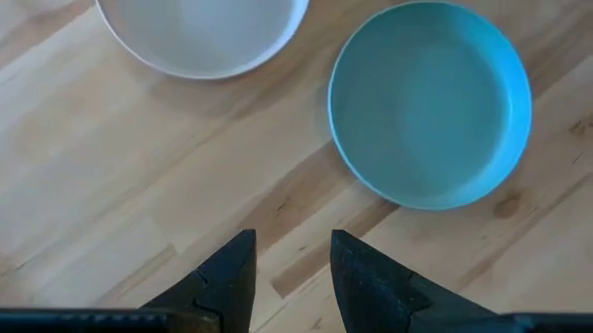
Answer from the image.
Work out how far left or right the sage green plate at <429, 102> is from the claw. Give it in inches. Maybe 5.6 inches right.
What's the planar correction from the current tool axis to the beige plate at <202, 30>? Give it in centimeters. It's 7.0 centimeters left and 8.7 centimeters up.
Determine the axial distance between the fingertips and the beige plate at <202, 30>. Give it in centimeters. About 23.2 centimeters, forward only.
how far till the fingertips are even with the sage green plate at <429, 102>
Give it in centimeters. 22.4 centimeters in the pointing direction.
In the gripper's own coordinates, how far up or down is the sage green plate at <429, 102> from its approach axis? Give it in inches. Shift 0.9 inches up.
